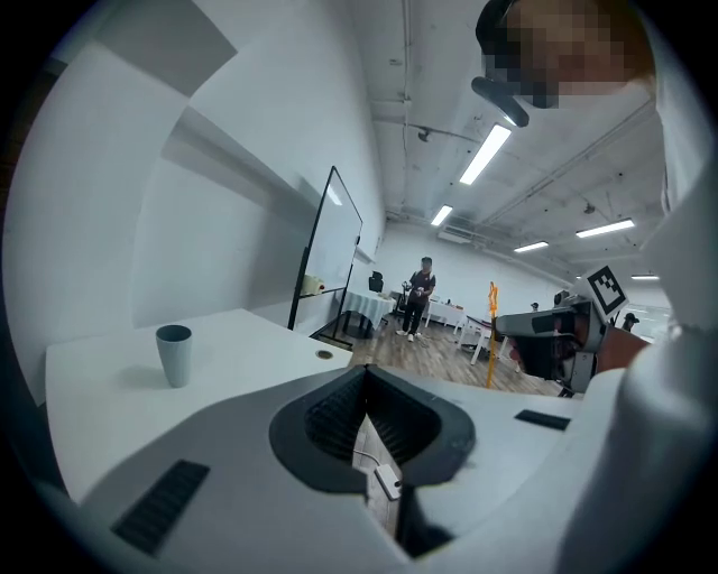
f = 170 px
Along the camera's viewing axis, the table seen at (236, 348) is 0.45 m out.
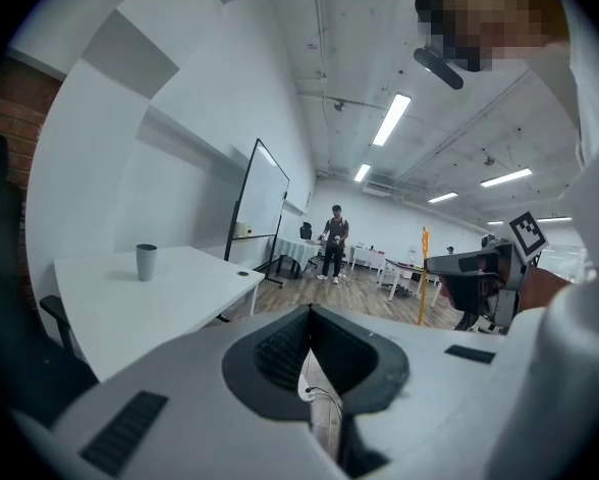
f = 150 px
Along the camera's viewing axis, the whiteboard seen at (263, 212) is 1.68 m out.
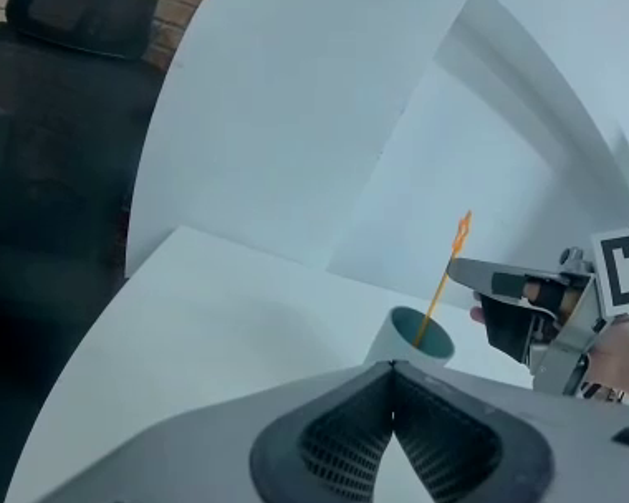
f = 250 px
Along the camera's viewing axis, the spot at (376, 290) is 0.55 m out.
